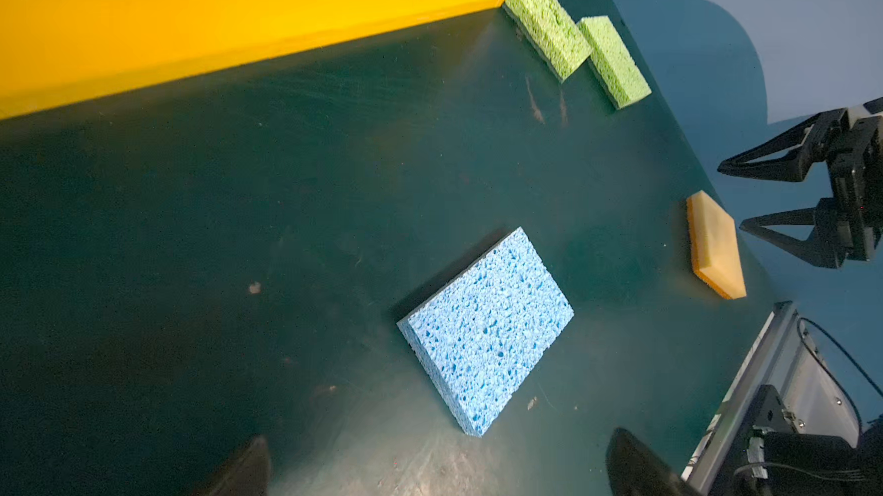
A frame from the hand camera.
Which way does the yellow sponge @ (716, 261) travel if it's shoved inward, toward the photo's middle, left or right?
left

If a second camera were placed far out along the first camera's view direction, facing back at it, which object would it see as closer, the yellow sponge @ (716, 261) or the holey blue sponge @ (479, 332)?
the yellow sponge

Suppose the picture is reflected across a vertical line. Would the yellow sponge @ (716, 261) then sit to the left or right of the holey blue sponge @ (479, 332)?
left

